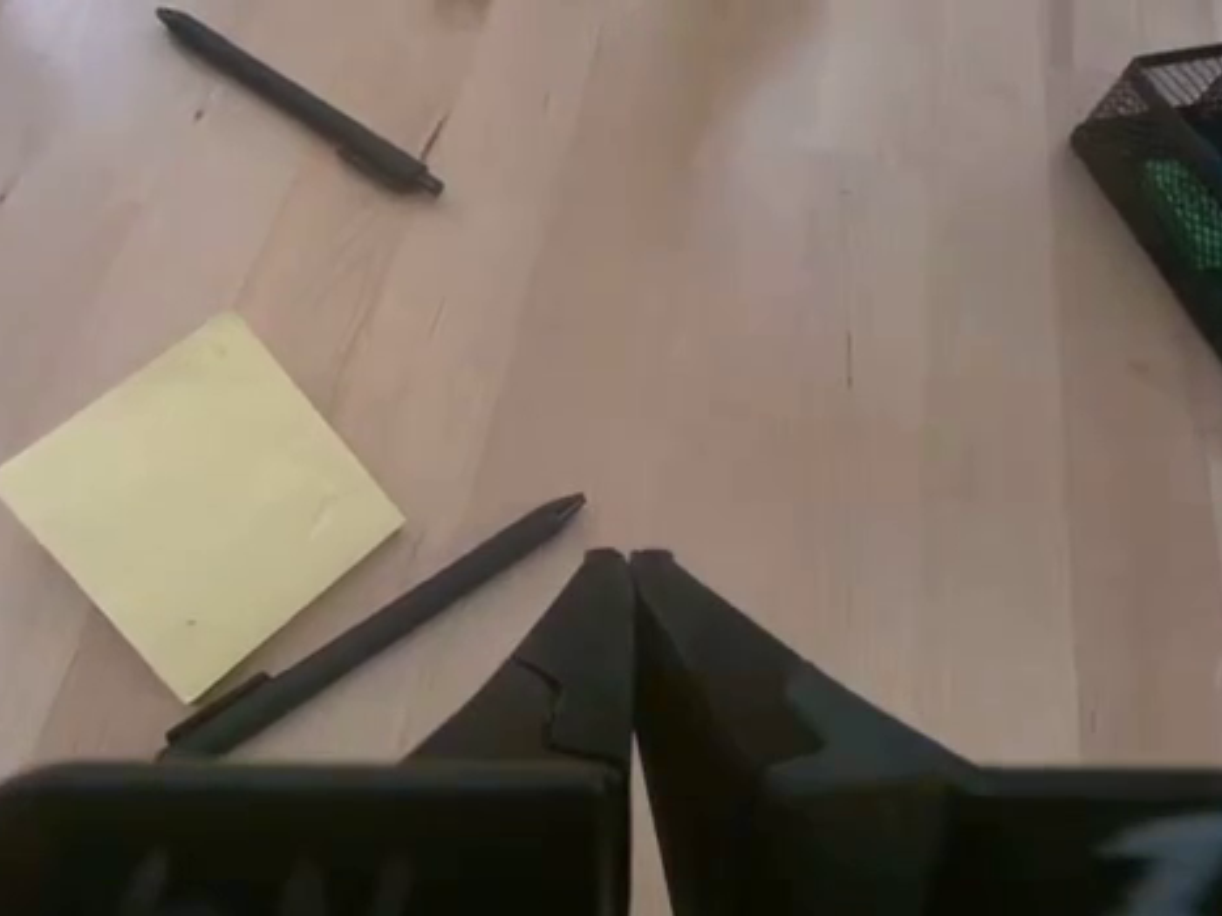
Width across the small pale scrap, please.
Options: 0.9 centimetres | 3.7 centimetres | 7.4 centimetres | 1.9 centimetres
7.4 centimetres
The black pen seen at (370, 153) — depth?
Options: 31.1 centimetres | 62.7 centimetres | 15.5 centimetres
31.1 centimetres
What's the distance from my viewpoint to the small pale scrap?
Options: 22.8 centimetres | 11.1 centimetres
22.8 centimetres
